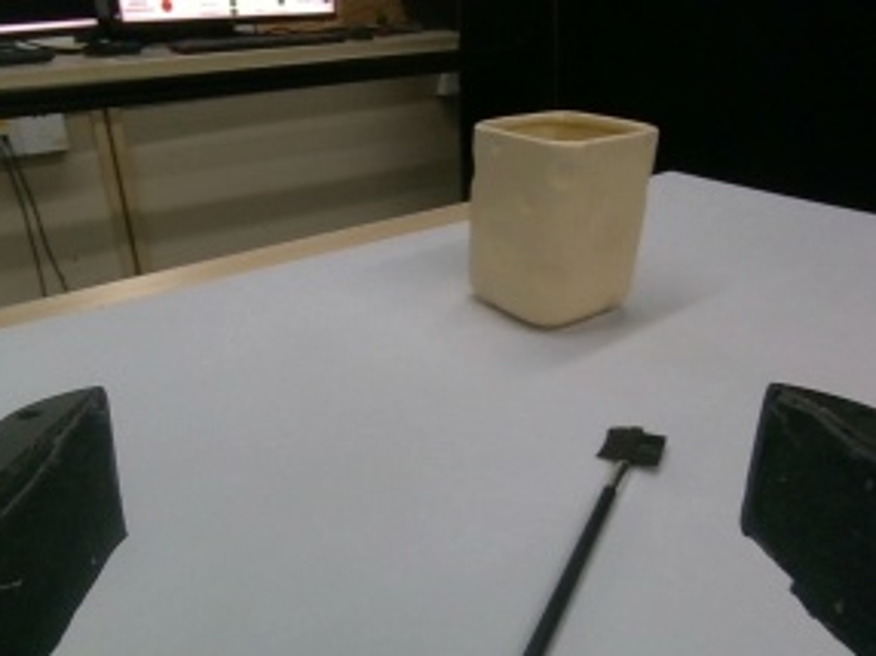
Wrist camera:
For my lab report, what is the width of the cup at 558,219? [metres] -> 0.099
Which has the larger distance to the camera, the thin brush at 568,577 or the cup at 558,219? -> cup
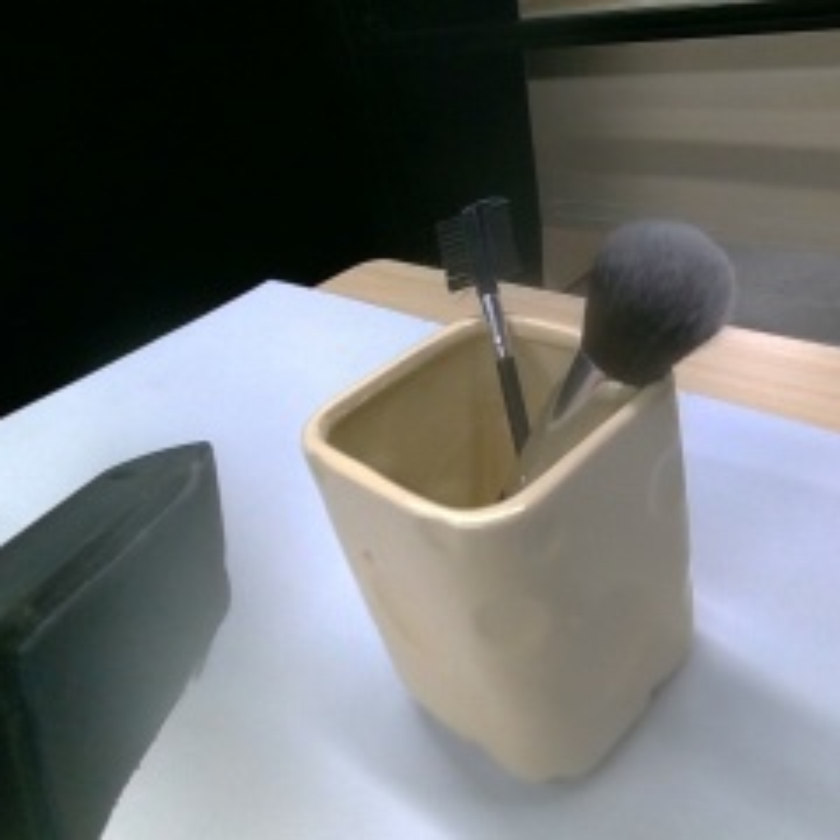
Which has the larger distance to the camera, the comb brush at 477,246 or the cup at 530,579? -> comb brush
